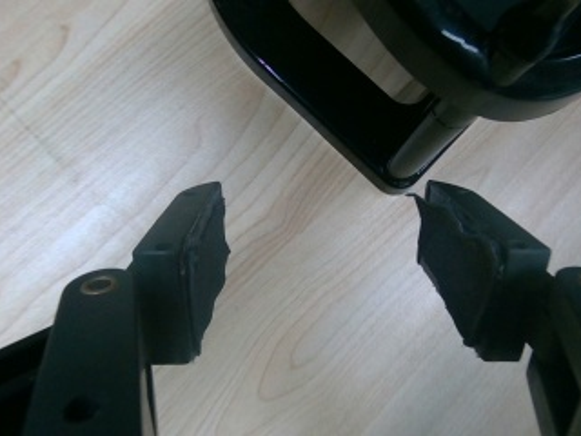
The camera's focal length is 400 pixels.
Looking at point (532, 89) and point (267, 298), the one further back is point (267, 298).
Of point (503, 298) and point (449, 178), the shallower in depth is point (503, 298).
The camera is separated from point (24, 100) by two hundred eighteen millimetres.
Relative to the camera, point (438, 380) sits at a depth of one hundred ninety-eight millimetres.
The Euclidean distance from point (280, 184) to point (503, 298) measures one hundred fifty millimetres.
From the viewpoint of this photo, point (280, 184) is two hundred fifteen millimetres away.
The distance from point (267, 298) to point (438, 380) is ninety-six millimetres.
